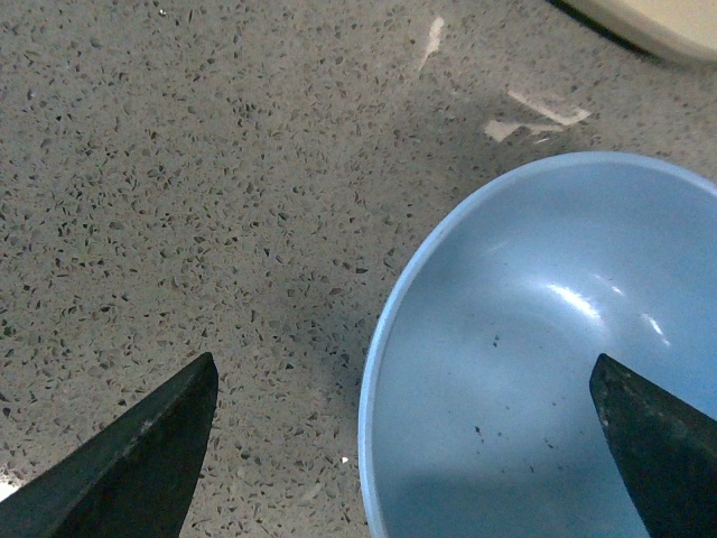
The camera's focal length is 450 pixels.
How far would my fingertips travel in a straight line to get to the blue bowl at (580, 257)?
Approximately 9.2cm
